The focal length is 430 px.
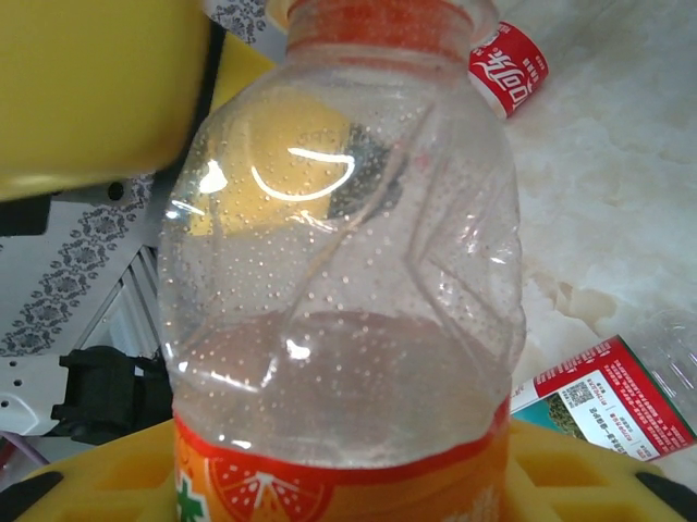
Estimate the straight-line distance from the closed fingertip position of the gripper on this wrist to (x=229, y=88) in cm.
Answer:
9.5

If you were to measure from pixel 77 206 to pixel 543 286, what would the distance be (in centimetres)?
63.2

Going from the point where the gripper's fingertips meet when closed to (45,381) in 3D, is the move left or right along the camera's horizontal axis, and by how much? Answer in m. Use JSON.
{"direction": "left", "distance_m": 0.270}

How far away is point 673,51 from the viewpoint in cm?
31.1

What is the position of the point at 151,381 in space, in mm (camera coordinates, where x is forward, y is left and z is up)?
(471, 218, -128)

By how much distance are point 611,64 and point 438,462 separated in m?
0.389

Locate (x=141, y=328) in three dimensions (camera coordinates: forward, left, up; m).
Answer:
(0.630, 0.307, -0.094)

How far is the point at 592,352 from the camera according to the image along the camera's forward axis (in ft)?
0.779

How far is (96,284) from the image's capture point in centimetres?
70.3

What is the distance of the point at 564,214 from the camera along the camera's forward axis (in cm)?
32.1

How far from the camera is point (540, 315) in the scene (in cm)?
30.8

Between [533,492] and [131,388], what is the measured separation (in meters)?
0.458

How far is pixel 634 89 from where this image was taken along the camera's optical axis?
319mm

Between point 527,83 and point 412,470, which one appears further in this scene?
point 527,83

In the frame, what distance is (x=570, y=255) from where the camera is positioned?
0.309 metres

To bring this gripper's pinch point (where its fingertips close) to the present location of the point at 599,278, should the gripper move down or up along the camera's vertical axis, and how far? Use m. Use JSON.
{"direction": "up", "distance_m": 0.026}

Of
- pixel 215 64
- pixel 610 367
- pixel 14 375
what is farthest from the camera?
pixel 14 375

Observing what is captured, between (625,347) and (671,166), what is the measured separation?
0.147 meters

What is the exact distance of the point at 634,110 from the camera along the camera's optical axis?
1.031ft

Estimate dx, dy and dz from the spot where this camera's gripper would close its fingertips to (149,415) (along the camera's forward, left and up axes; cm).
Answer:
(36.2, 21.4, -12.6)

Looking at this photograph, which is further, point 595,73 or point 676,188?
point 595,73

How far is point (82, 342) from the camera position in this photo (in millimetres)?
720

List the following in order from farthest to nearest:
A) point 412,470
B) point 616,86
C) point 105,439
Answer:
point 616,86, point 105,439, point 412,470

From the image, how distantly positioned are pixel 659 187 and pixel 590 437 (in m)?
0.286

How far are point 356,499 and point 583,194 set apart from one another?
1.076 ft

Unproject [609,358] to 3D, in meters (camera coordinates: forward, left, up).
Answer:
(0.225, -0.138, -0.049)

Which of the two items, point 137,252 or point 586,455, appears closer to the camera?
point 586,455
